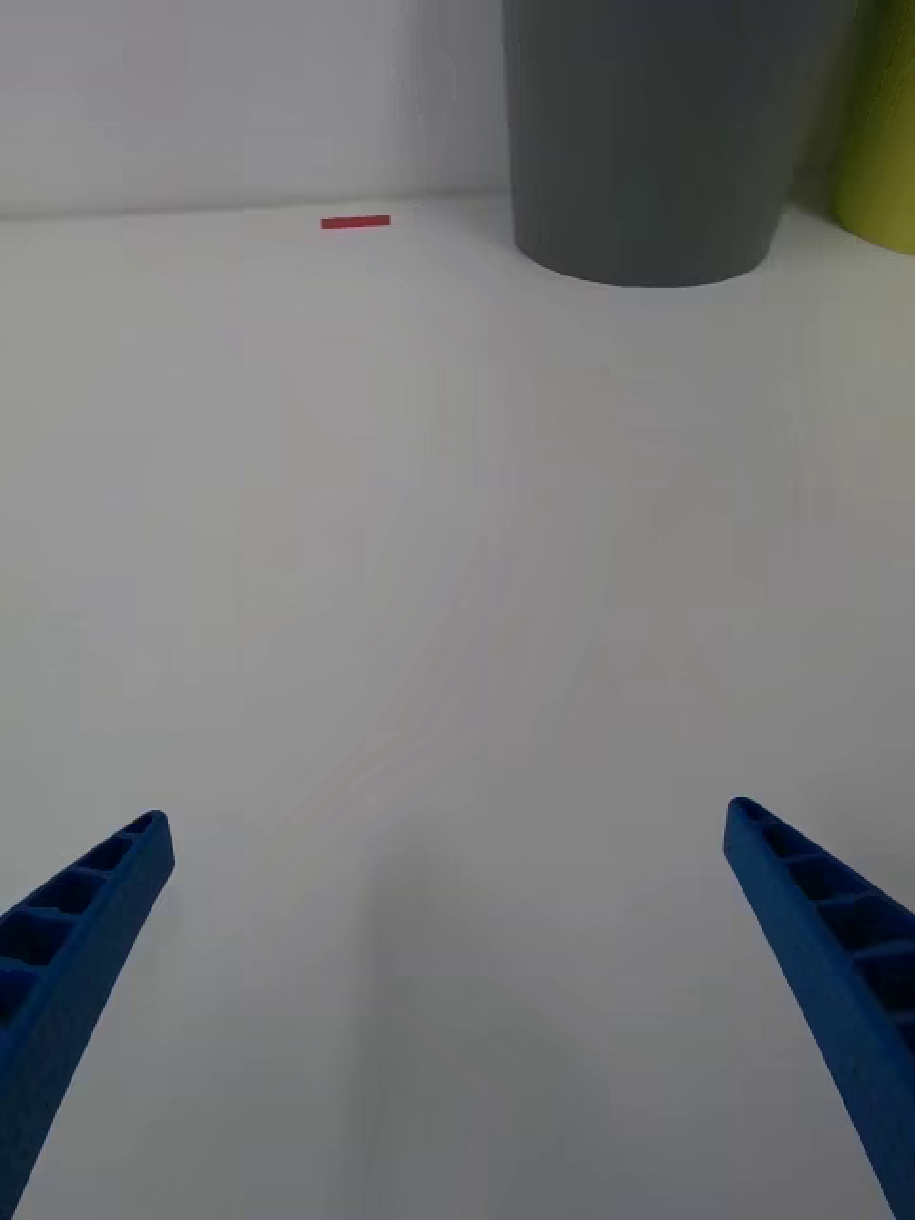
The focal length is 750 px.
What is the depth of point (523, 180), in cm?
41.8
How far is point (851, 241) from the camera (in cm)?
45.7
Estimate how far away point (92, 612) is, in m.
0.243
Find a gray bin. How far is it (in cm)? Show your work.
Location: (660, 136)
Edges: (509, 143), (805, 143)
Size in pixels = 805 - 509 = 296 px
Physical size ≈ 15.5 cm
Depth = focal length × physical size / size in pixels = 750 × 15.5 / 296 = 39.3 cm
